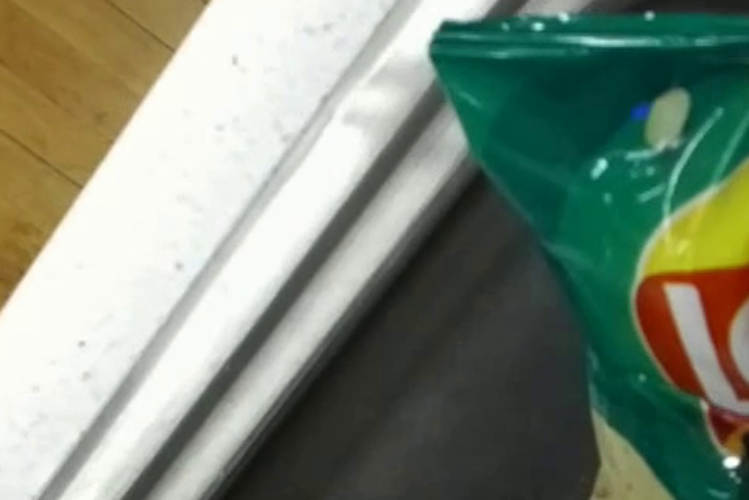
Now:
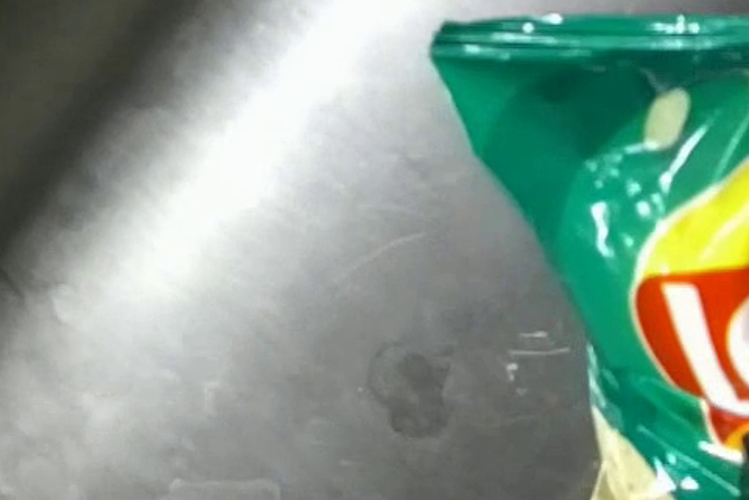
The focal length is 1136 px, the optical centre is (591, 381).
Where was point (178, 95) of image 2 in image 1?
[396, 394]
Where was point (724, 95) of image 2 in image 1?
moved
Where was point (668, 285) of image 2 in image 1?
moved
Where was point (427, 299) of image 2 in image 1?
[525, 472]
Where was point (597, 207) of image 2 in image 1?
moved
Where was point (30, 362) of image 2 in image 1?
out of view
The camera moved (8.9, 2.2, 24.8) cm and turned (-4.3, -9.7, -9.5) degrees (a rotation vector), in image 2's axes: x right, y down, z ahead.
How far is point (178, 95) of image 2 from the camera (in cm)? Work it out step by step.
Same point in image 1: (396, 394)
Lens distortion: small
Without the rotation = (396, 394) rotated by (4.3, 9.7, 9.5) degrees = (597, 293)
Parallax in x = 597 - 178 = 419 px
Pixels from centre = 597 - 591 = 6 px
Depth = (focal length * move right - pixels from centre * move ahead) / parallax = (1136 * 8.9 - 6 * 24.8) / 419 = (10110.4 - 148.8) / 419 = 9961.6 / 419 = 23.8 cm
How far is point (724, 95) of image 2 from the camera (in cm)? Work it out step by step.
Same point in image 1: it moved, so can't triangulate
Depth by eye ~ 14.4 cm
